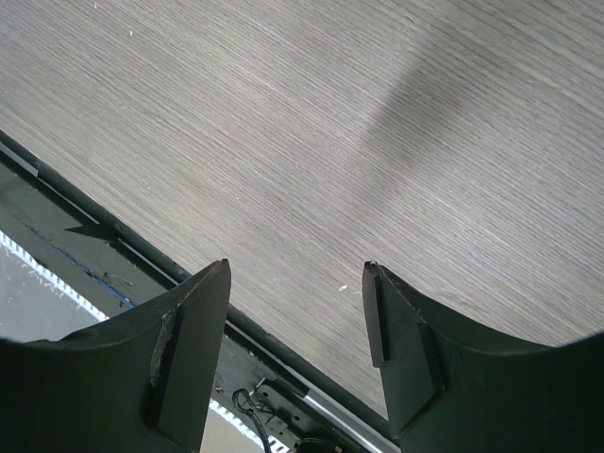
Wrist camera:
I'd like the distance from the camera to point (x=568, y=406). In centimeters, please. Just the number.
4.1

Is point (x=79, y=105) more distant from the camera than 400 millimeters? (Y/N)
N

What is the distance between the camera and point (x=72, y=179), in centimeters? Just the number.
36.7

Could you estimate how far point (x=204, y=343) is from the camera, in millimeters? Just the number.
113

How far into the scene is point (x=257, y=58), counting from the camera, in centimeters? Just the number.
24.4

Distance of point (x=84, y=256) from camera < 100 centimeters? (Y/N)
Y

